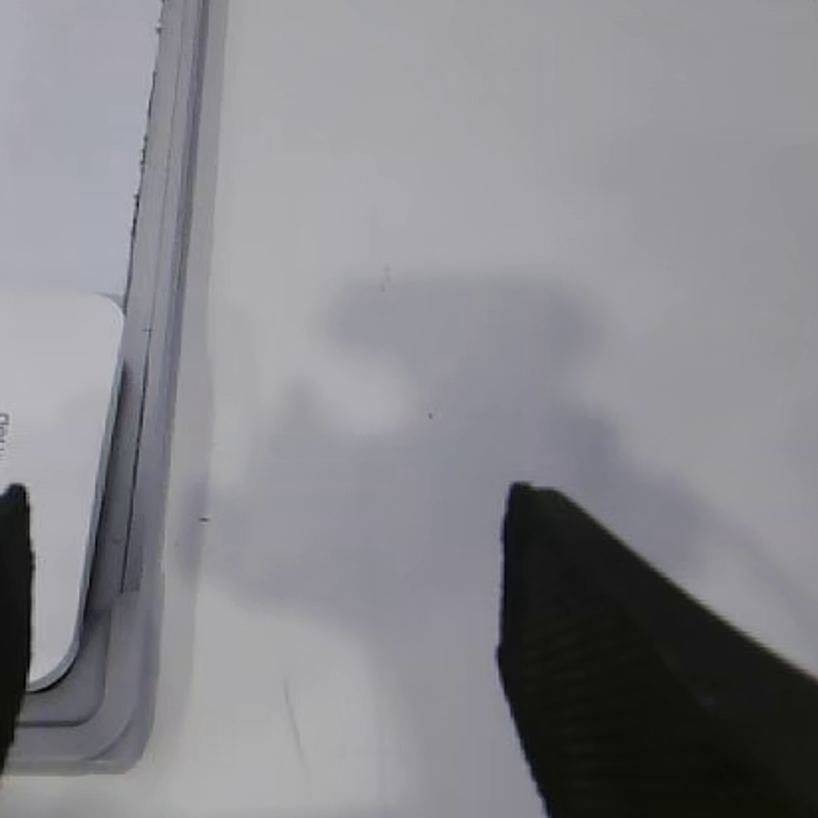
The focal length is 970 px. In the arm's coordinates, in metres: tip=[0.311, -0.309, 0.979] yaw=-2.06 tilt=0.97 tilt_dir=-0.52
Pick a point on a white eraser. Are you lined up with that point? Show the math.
White eraser: pixel (14, 398)
Going straight down, the gripper lands at: (228, 781)
Offset right in the picture ≈ -0.068 m
Offset up in the picture ≈ 0.107 m
Picture right, in the arm's axes = (cos(yaw), sin(yaw)) = (cos(-2.06), sin(-2.06)) = (-0.470, -0.883)
Picture up, in the arm's axes = (-sin(yaw), cos(yaw)) = (0.883, -0.470)
Move = offset right · picture right + offset up · picture up = -0.068 · (-0.470, -0.883) + 0.107 · (0.883, -0.470) = (0.126, 0.010) m
Goal = tip + move = (0.311, -0.309) + (0.126, 0.010) = (0.437, -0.299) m
Distance to move = √(0.126² + 0.010²) = 0.126 m
Lined up (within 0.02 m)? 0.126 ≥ 0.02, so no
